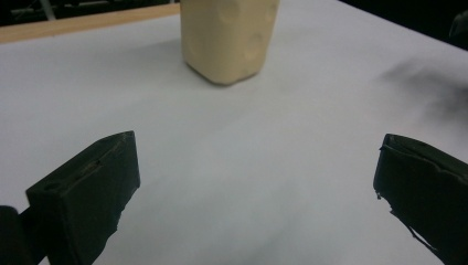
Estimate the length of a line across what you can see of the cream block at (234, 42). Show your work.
Real span ≈ 9.6 cm
Edges: (182, 42), (268, 42)
Span in pixels = 268 - 182 = 86 px
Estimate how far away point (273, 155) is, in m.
0.217
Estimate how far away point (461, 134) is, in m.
0.278
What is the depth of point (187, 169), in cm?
19.4
